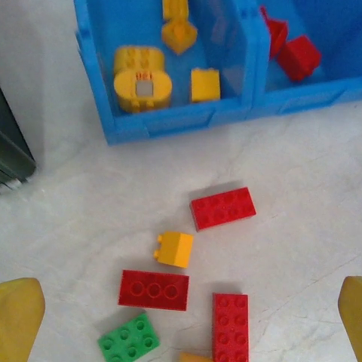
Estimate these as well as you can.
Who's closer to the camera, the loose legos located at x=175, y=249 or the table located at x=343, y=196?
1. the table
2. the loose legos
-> 2
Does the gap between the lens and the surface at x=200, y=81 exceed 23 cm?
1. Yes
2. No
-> 1
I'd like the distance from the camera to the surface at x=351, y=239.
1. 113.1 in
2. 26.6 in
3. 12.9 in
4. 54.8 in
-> 3
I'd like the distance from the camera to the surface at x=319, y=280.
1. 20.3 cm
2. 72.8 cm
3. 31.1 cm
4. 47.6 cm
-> 3
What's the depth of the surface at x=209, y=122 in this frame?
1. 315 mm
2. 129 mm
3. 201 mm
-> 1
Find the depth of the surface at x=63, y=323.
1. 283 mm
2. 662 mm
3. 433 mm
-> 1
